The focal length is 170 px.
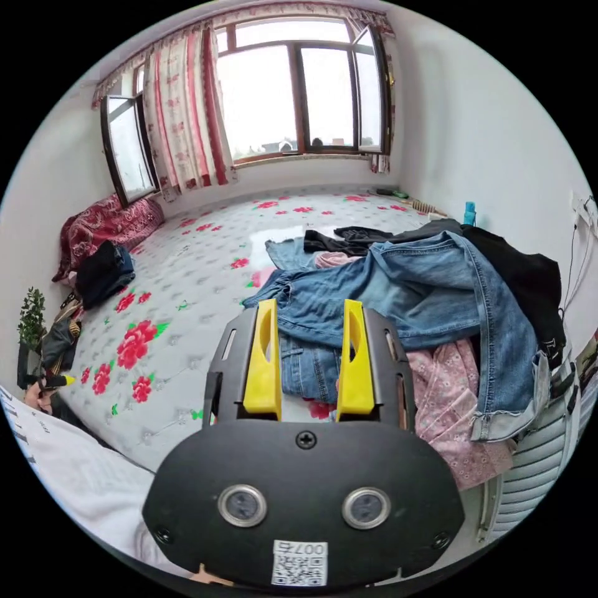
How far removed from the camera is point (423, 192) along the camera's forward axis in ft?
3.83

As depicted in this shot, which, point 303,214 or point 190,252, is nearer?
point 190,252

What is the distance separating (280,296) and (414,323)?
0.33 meters

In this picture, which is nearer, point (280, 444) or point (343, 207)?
point (280, 444)

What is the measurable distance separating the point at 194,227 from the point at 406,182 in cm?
203.7

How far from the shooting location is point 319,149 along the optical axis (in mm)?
1370

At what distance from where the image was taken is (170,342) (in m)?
0.41

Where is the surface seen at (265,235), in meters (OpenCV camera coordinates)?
(-0.181, -0.355, 0.840)

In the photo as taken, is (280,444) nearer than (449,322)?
Yes

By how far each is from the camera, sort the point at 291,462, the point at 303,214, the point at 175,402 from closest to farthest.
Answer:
1. the point at 291,462
2. the point at 175,402
3. the point at 303,214

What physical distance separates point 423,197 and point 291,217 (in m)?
1.28

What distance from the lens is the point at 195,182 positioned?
1288 mm

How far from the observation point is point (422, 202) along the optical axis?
113.9 centimetres

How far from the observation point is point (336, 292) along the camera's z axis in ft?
1.39

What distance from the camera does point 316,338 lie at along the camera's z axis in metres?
0.34

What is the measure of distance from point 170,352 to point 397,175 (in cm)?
231.3

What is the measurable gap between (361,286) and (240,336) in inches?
13.96

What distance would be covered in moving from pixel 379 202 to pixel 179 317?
5.166 ft

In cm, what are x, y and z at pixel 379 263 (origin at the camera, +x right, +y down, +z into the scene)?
(18.2, -9.8, 37.4)

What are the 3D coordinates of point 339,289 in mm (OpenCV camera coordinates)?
(97, -41, 427)

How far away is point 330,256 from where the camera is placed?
0.54 metres

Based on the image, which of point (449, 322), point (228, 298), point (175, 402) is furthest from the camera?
point (228, 298)

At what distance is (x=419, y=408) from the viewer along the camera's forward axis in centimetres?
21.7
